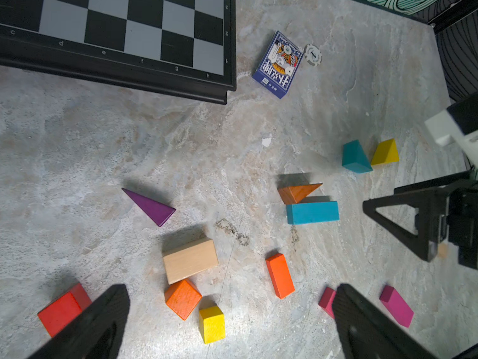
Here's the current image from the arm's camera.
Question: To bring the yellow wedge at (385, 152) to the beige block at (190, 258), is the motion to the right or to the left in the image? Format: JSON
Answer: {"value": "left"}

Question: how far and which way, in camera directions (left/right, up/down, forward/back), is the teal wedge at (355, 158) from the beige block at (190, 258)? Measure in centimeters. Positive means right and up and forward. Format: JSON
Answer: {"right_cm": 25.5, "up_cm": 11.4, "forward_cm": 11.6}

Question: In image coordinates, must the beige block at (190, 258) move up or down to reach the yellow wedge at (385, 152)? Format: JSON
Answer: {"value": "up"}

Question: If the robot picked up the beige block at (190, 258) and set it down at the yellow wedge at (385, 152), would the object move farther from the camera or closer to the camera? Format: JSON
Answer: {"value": "farther"}

